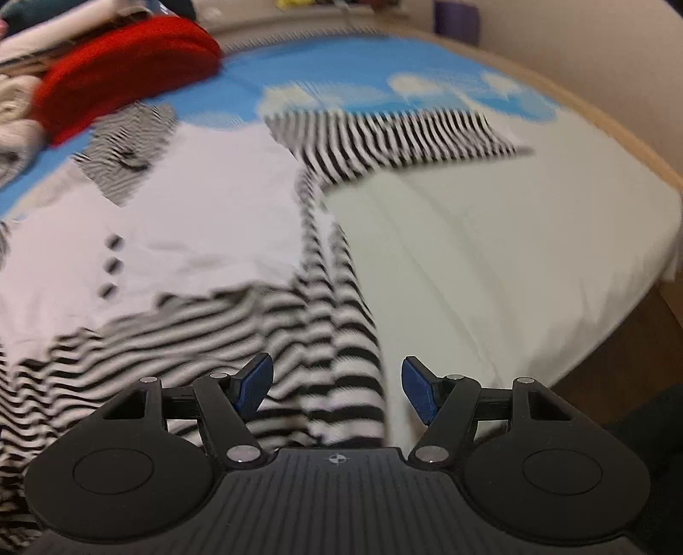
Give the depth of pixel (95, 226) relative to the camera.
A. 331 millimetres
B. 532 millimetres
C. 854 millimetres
A
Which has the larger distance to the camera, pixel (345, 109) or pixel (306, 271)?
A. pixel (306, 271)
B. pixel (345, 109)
B
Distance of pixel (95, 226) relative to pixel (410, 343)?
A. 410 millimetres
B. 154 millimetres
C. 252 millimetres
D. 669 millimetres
A
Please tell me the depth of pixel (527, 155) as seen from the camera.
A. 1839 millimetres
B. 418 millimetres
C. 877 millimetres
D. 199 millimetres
B
